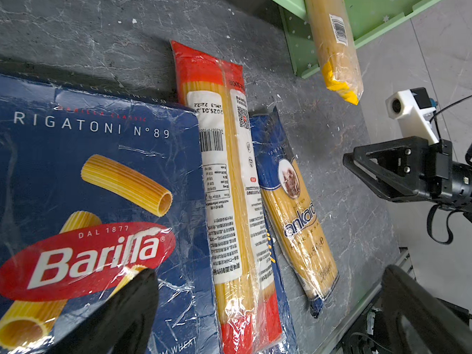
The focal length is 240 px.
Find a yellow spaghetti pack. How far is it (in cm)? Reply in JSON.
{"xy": [289, 205], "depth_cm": 33.3}
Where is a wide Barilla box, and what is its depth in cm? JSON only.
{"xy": [68, 203], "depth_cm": 14.0}
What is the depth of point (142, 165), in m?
0.176
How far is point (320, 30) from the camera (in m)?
0.280
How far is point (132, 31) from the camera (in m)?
0.261
